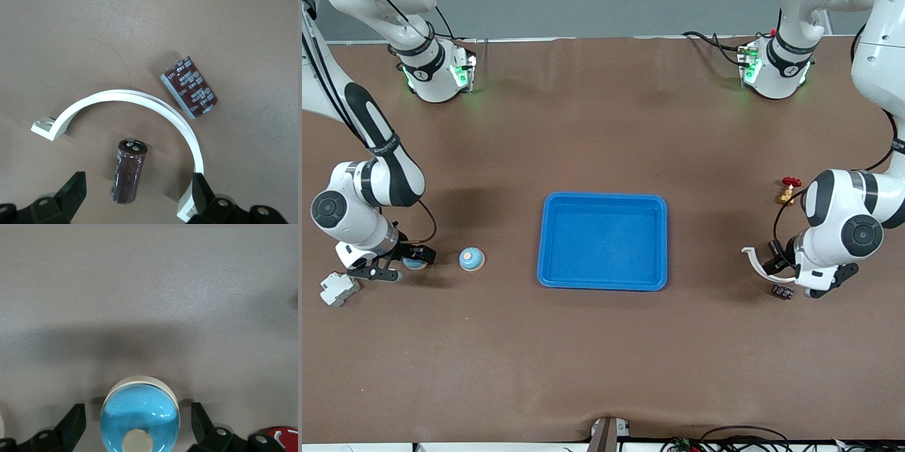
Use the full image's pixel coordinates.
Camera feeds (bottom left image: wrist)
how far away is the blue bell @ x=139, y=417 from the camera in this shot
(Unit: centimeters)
It's 11.9 centimeters away.
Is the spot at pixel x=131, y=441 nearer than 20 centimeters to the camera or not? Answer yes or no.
yes
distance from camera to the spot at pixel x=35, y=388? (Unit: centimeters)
Roughly 15.1 centimeters from the viewpoint.
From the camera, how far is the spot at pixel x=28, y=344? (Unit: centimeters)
It's roughly 14.6 centimeters from the lens.
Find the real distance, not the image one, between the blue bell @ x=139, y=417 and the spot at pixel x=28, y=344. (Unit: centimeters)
It's about 10.8 centimeters.
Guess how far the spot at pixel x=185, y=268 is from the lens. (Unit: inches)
I'd say 5.4 inches.
